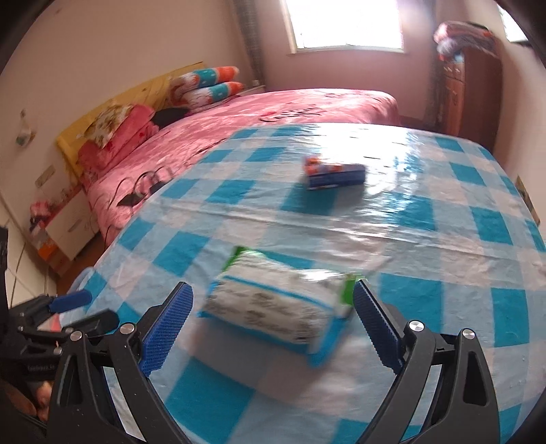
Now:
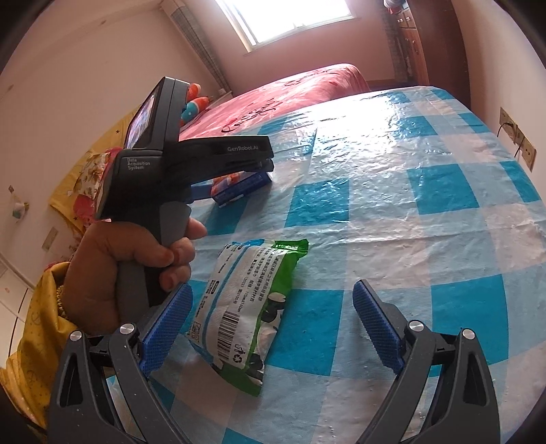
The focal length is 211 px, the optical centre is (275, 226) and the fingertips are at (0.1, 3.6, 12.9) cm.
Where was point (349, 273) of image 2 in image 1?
[444, 270]
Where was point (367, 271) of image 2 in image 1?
[455, 270]
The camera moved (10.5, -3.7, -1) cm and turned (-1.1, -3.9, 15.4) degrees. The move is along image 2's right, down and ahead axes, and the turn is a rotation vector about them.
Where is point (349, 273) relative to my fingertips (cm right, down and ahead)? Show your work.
Same point in image 1: (444, 270)
Lens distortion: too large to triangulate
Depth ≈ 13.1 cm
Right of the camera ≈ 4.9 cm
Down from the camera ≈ 3.1 cm
From the fingertips = (right, down, depth) − fingertips = (4.9, 3.1, 13.1) − (0.1, 3.6, 12.9) = (4.8, -0.5, 0.2) cm
Is that point where the fingertips would close? maybe
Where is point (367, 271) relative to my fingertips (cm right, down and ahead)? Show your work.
Same point in image 1: (455, 270)
Lens distortion: too large to triangulate
Depth ≈ 12.6 cm
Right of the camera ≈ 6.0 cm
Down from the camera ≈ 3.0 cm
From the fingertips = (right, down, depth) − fingertips = (6.0, 3.0, 12.6) − (0.1, 3.6, 12.9) = (5.9, -0.6, -0.3) cm
Is that point where the fingertips would close? no
